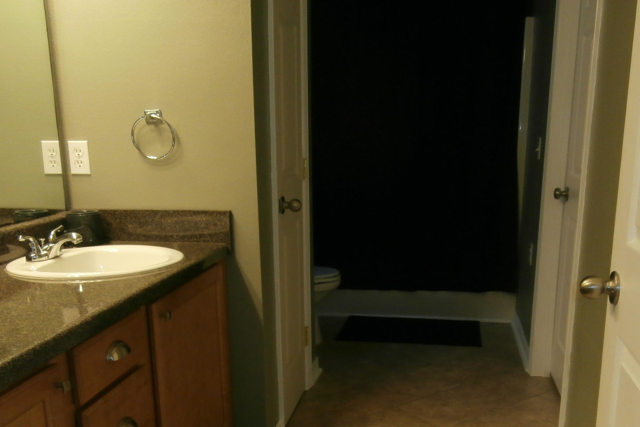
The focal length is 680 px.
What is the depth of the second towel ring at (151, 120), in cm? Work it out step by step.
Edges: (154, 109), (154, 160)
Actual span ~ 17.1 cm
Apparent span = 160 - 109 = 51 px
Distance from the camera = focal length * actual span / apparent span = 680 * 17.1 / 51 = 228.0 cm
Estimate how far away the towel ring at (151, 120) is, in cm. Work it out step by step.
Edges: (154, 109), (154, 160)
Actual span ~ 17.1 cm
Apparent span = 160 - 109 = 51 px
Distance from the camera = focal length * actual span / apparent span = 680 * 17.1 / 51 = 228.0 cm
